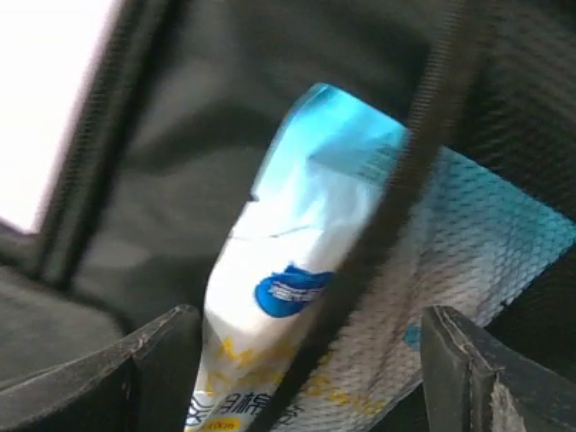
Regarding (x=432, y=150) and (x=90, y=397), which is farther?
(x=432, y=150)

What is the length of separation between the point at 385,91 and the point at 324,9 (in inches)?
0.93

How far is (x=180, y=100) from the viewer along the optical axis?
0.446ft

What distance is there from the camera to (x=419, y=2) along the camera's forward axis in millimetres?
126

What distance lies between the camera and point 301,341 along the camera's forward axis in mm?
150

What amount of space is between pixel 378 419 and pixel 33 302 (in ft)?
0.37

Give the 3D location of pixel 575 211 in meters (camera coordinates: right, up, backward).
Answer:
(0.085, 0.001, -0.159)

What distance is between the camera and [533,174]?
151 mm

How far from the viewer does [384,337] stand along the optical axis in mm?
162

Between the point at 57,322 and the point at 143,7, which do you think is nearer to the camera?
the point at 143,7

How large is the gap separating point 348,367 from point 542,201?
7.4cm

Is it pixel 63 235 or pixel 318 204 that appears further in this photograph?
pixel 63 235

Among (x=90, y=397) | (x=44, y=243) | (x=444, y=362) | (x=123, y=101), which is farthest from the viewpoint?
(x=44, y=243)

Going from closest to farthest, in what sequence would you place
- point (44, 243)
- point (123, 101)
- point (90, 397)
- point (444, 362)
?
point (90, 397) < point (444, 362) < point (123, 101) < point (44, 243)

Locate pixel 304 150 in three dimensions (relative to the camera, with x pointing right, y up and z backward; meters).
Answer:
(0.004, 0.015, -0.129)

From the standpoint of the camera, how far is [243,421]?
0.531 feet

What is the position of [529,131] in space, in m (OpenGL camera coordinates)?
(0.064, 0.022, -0.145)

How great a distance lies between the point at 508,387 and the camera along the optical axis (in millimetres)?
82

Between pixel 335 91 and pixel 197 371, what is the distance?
77 mm

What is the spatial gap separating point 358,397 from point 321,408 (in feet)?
0.04

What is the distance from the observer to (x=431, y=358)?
0.413ft

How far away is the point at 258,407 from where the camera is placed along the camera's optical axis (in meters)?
0.16

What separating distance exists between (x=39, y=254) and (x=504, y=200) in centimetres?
12.8
